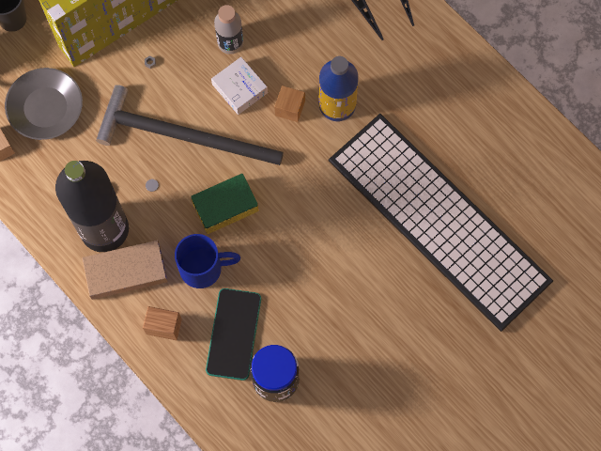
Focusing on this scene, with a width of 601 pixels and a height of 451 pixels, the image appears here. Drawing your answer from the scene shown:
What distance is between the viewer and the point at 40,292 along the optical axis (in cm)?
292.5

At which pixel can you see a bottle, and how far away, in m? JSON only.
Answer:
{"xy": [92, 205], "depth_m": 2.098}

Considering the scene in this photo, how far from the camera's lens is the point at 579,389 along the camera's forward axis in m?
2.245

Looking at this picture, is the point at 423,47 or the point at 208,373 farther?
the point at 423,47

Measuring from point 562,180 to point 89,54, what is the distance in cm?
89.5

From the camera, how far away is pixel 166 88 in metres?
2.418

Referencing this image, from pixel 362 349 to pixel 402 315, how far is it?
9.3 centimetres

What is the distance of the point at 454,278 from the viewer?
229.1 cm

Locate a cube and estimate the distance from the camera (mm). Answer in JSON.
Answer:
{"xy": [289, 103], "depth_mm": 2360}

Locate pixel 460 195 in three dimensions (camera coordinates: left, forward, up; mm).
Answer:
(-285, 2336, 53)

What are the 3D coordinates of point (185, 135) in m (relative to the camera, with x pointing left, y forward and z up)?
(0.207, 2.365, 0.162)

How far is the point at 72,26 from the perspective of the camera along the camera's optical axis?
2303mm

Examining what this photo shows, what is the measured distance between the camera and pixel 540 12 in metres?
3.121

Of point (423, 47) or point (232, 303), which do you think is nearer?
point (232, 303)

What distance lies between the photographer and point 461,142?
7.814 feet

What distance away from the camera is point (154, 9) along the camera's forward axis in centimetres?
244.3

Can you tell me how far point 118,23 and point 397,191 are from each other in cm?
59.5

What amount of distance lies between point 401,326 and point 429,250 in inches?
5.64

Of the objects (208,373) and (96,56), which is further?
(96,56)
